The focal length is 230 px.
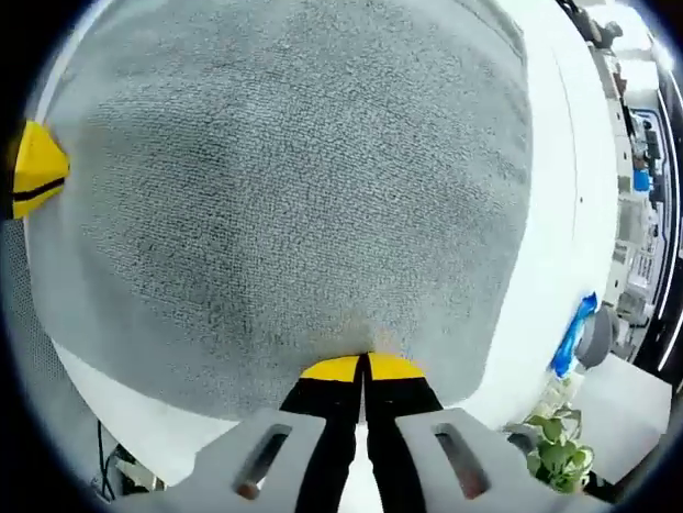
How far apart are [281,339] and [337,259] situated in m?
0.04

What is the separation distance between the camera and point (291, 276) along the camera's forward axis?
0.09 metres

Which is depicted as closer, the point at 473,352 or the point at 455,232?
the point at 455,232

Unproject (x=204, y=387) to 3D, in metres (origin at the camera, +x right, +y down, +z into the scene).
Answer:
(-0.074, 0.070, 0.094)

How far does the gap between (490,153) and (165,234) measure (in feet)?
0.56

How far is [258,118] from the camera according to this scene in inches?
2.91

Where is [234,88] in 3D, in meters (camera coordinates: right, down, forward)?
(-0.044, -0.066, 0.067)

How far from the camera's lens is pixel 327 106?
79mm

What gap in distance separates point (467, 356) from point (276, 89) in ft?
0.65

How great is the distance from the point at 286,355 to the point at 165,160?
10.1 centimetres

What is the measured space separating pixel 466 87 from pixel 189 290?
0.576ft

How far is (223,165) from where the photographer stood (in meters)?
0.07

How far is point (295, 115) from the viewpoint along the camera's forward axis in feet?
0.25

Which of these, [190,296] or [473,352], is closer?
[190,296]

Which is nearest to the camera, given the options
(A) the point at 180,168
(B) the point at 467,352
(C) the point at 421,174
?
(A) the point at 180,168

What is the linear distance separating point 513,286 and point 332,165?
159 mm

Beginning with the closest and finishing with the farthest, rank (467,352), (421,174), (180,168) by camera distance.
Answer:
(180,168) < (421,174) < (467,352)

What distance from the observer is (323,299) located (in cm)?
9.9

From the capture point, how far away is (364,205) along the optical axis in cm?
9.4

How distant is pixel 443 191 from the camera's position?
10.3cm

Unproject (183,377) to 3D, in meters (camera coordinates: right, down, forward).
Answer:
(-0.085, 0.064, 0.090)

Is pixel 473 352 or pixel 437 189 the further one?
pixel 473 352

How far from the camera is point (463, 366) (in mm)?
145
